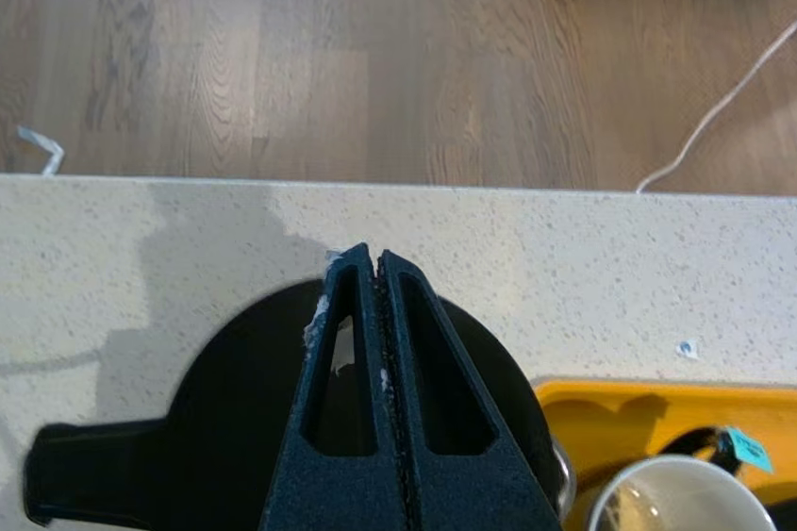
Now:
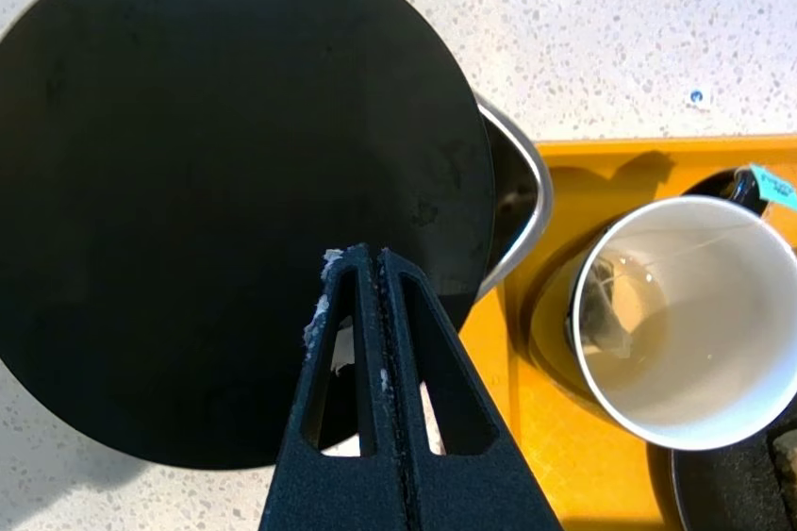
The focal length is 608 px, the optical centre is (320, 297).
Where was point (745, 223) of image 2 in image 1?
[723, 480]
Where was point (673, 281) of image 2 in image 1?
[671, 511]
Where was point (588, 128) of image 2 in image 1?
[596, 368]
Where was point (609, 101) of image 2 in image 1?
[614, 346]
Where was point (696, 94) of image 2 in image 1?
[685, 346]
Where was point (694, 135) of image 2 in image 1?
[685, 379]
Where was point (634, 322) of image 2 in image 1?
out of view
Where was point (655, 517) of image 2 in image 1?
out of view
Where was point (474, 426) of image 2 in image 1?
on the gripper
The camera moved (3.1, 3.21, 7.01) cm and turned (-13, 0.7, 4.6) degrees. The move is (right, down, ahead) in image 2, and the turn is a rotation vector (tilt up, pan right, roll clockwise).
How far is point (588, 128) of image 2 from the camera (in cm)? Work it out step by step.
Same point in image 1: (596, 368)
Lens distortion: small
Without the rotation = (596, 368) rotated by (13, -0.7, -4.6) degrees = (587, 207)
Parallax in y = 207 - 128 = 79 px
Pixels from centre = 207 - 297 = -90 px
Depth = (focal length * move down - pixels from centre * move ahead) / parallax = (608 * 3.21 - (-90) * 7.01) / 79 = (1951.68 - (-630.9)) / 79 = 2582.58 / 79 = 32.7 cm
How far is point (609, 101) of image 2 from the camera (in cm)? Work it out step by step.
Same point in image 1: (614, 346)
Lens distortion: small
Without the rotation = (614, 346) rotated by (13, -0.7, -4.6) degrees = (606, 184)
Parallax in y = 184 - 101 = 83 px
Pixels from centre = 184 - 297 = -113 px
Depth = (focal length * move down - pixels from centre * move ahead) / parallax = (608 * 3.21 - (-113) * 7.01) / 83 = (1951.68 - (-792.13)) / 83 = 2743.81 / 83 = 33.1 cm
